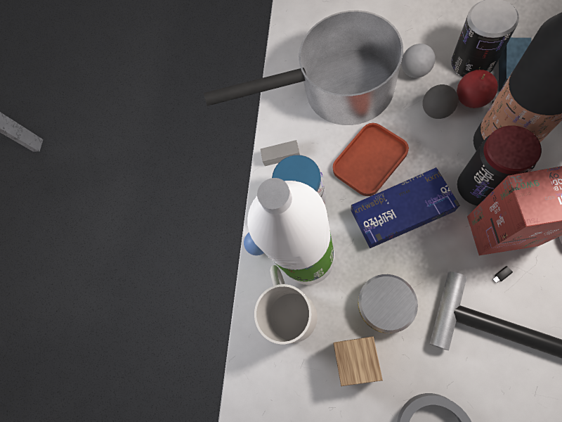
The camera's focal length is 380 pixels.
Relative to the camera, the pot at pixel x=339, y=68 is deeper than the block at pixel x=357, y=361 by 20.9 cm.
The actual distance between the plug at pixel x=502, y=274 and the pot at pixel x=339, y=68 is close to 45.7 cm.
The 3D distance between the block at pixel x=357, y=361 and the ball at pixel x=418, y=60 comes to 49.9 cm.
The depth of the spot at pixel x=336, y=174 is 66.2 cm.
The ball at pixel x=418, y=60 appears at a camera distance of 65.9 cm.
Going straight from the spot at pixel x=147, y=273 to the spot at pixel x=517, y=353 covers 121.2 cm.
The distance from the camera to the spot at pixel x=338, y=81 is 72.7 cm.
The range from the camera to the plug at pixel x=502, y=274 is 57.7 cm.
